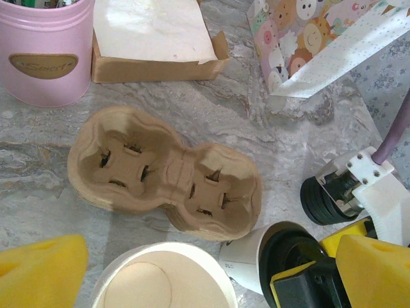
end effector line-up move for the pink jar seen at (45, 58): Left 160 millimetres, then up 52 millimetres
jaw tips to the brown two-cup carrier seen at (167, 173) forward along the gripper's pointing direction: 165 millimetres
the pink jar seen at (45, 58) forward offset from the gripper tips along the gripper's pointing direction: 184 millimetres
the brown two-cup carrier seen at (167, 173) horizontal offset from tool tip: Left 47 millimetres
